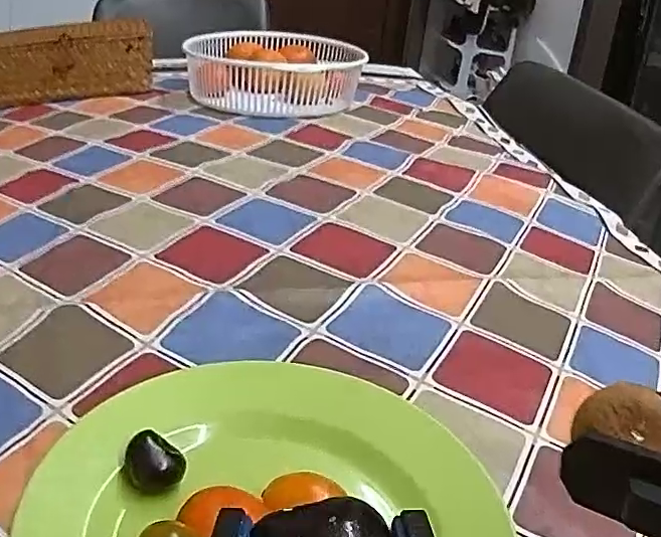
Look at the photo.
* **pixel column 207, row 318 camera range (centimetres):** 39.2
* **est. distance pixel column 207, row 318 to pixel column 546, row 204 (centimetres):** 40.6
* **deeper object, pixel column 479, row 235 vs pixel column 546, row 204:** pixel column 546, row 204
